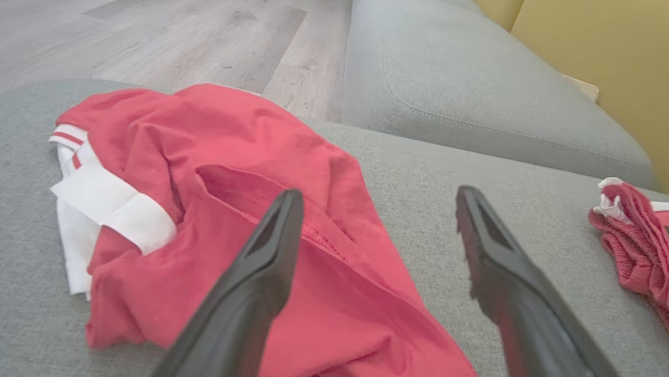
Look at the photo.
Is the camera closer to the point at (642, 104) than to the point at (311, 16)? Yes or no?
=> Yes.
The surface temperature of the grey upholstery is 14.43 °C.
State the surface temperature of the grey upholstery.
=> The surface temperature of the grey upholstery is 14.43 °C.
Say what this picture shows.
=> A gripper is positioned above a grey upholstered surface with a crumpled red and white garment and another red fabric item on it.
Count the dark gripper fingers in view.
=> There are two dark gripper fingers.
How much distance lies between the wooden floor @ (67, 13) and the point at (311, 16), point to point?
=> Approx. 115.0 cm.
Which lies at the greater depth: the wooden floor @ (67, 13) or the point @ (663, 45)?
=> The wooden floor.
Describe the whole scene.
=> A crumpled red garment with white trim lies on a grey upholstered surface, with a bunched red and white fabric item at the right edge. Two dark gripper fingers reach in from the bottom. Behind are a wood-look floor, another grey upholstered section and a yellow surface.
